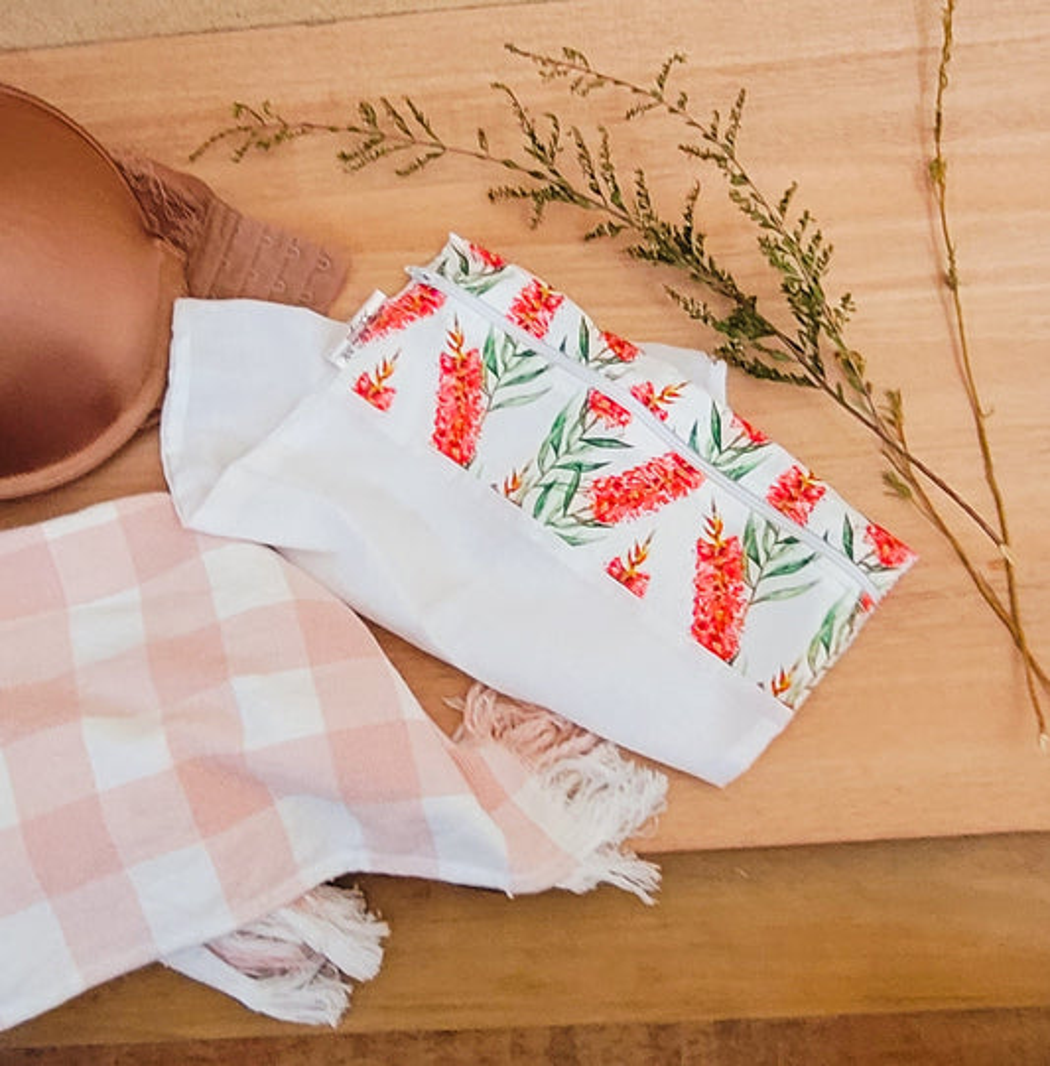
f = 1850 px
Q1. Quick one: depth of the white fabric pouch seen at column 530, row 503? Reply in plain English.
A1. The white fabric pouch seen at column 530, row 503 sits about 37.9 inches away.

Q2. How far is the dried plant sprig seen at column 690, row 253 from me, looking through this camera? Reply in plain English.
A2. Looks like 38.3 inches.

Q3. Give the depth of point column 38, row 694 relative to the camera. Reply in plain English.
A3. Somewhere near 36.7 inches.

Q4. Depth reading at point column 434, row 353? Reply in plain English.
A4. Its depth is about 38.6 inches.

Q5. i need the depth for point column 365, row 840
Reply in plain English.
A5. The camera is 37.3 inches from point column 365, row 840.

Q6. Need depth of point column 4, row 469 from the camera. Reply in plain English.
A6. It's roughly 38.2 inches from the lens.

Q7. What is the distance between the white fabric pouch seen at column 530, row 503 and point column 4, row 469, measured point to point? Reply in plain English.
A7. Around 10.9 inches, point to point.

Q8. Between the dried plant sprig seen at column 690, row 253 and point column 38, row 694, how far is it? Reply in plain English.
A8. Roughly 16.0 inches in a straight line.

